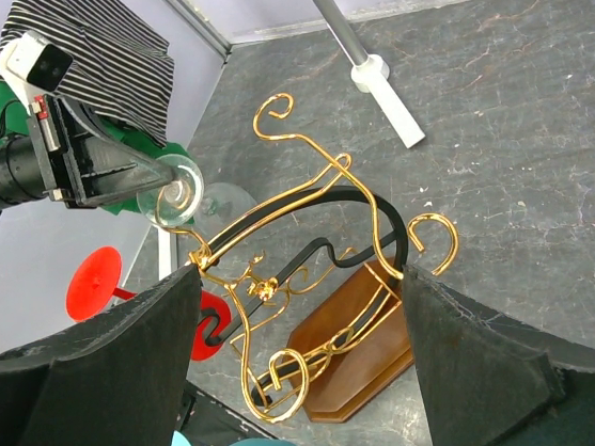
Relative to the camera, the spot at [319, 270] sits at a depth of 24 inches.
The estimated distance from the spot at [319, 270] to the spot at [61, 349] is 21 inches.
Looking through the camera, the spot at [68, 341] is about 3 inches away.
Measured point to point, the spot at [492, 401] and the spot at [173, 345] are 3 inches apart.
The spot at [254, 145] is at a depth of 32 inches.
